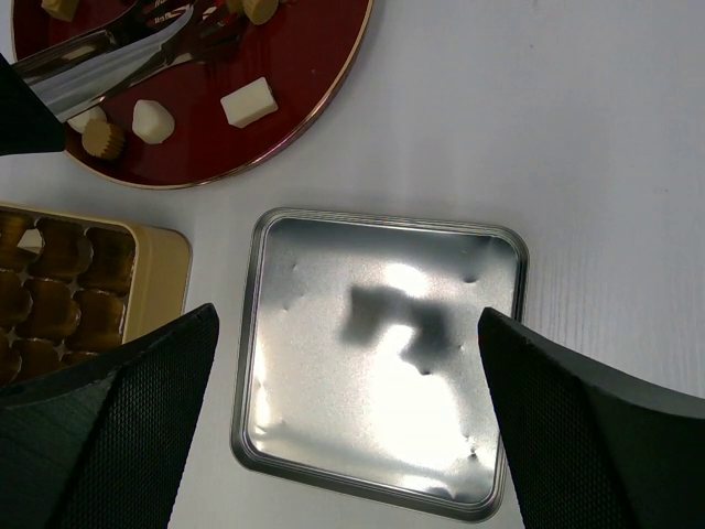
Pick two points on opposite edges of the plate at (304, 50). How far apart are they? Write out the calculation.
True size: about 21.7 cm
Edge pixels: (103, 176), (364, 33)
Size in the image = sqrt((364 - 103)^2 + (176 - 33)^2) = 298 px
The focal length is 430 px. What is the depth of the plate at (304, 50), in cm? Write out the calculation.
Depth = focal length * true size / size in the image = 430 * 21.7 / 298 = 31.3 cm
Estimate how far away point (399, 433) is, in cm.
28.7
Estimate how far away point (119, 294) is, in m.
0.30
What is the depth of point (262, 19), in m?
0.32
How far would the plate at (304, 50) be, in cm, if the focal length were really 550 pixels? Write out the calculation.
Depth = focal length * true size / size in the image = 550 * 21.7 / 298 = 40.1 cm
